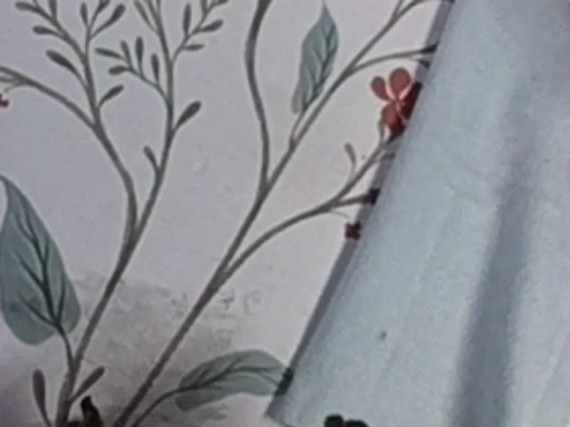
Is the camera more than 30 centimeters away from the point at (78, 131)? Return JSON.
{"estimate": false}
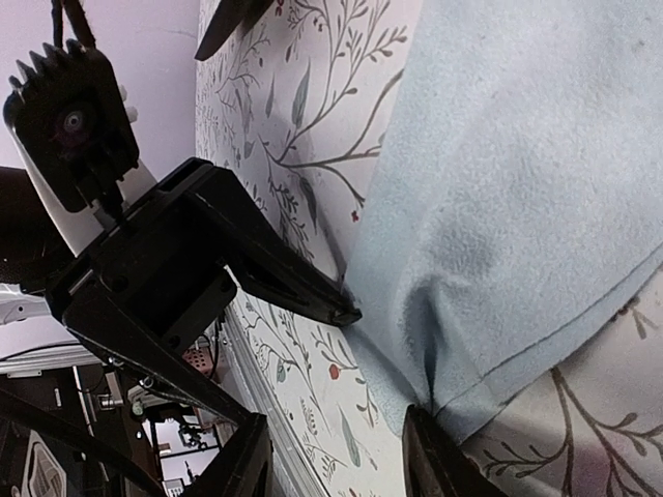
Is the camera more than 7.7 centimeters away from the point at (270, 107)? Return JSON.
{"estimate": true}
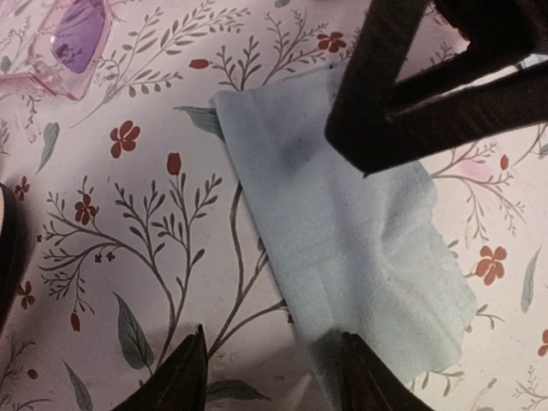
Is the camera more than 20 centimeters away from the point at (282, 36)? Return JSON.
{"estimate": false}
